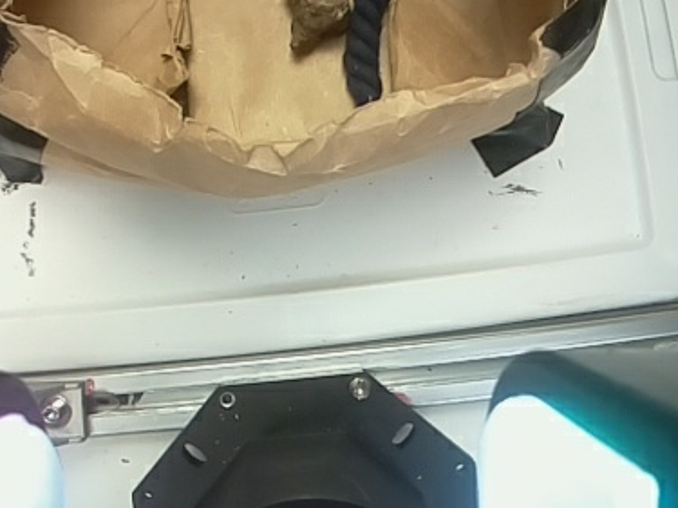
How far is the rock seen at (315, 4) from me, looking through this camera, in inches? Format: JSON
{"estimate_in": 10.2}
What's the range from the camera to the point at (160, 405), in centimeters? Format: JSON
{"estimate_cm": 28.0}
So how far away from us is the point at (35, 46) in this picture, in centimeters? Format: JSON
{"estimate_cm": 15.3}
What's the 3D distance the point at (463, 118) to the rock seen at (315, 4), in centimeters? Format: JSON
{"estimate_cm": 12.1}
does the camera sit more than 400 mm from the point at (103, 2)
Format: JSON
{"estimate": false}
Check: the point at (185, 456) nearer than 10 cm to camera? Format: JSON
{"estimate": false}
